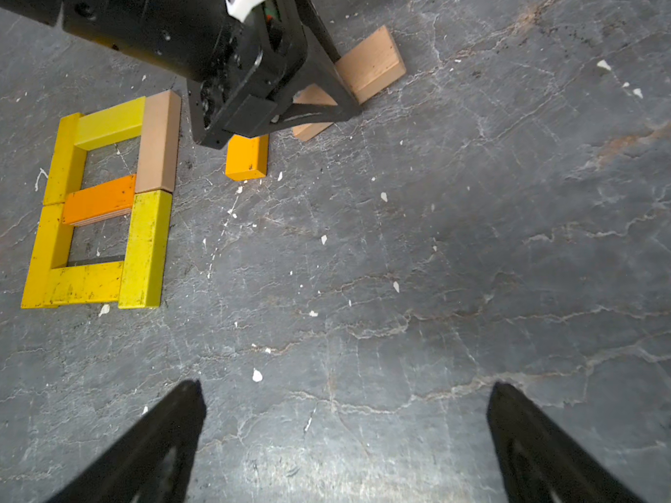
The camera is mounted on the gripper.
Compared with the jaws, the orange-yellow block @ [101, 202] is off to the left.
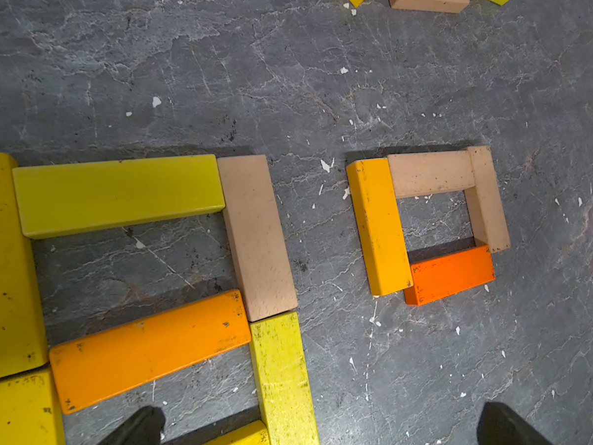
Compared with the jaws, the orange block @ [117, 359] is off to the left.
